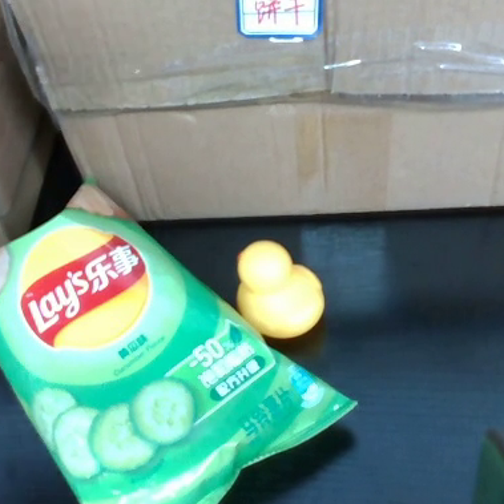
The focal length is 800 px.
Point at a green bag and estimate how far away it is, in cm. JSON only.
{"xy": [153, 392], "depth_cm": 37.4}
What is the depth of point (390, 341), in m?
0.432
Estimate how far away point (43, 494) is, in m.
0.406
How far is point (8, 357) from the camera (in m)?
0.389
